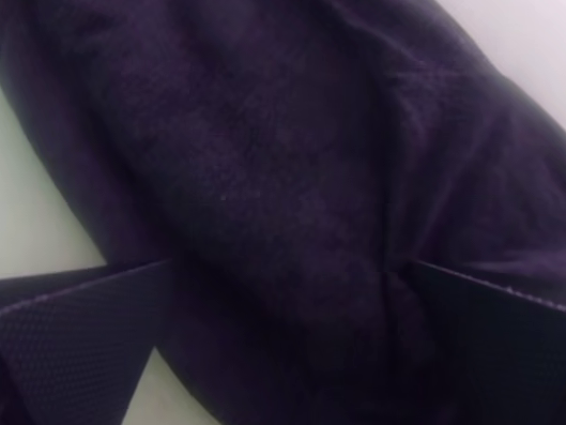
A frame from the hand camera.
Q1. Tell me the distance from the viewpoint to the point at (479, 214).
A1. 9.9 cm.

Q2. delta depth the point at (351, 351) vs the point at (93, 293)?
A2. 3.3 cm.

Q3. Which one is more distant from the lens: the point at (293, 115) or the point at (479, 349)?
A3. The point at (293, 115).

